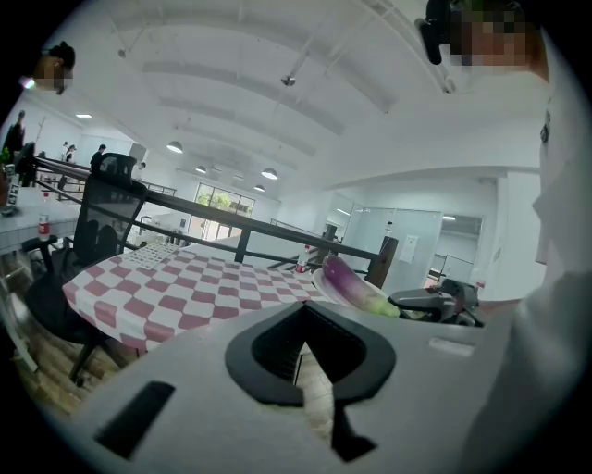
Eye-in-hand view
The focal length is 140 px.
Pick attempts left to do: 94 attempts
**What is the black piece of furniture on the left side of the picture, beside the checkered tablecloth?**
An office chair

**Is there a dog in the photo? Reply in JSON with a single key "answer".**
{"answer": "no"}

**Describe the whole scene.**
This is a wide, fisheye view of a bright indoor room with white walls and a high white ceiling with hanging lights. A table with a checkered cloth stands in the middle, with an eggplant at its right side and dark railings behind it. People can be seen near the edges and in the background.

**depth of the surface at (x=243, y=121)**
3.37 m

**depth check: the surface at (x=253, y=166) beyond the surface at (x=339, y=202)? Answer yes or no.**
yes

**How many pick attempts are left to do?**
There are 94 attempts left to do.

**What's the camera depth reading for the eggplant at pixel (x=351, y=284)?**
0.20 m

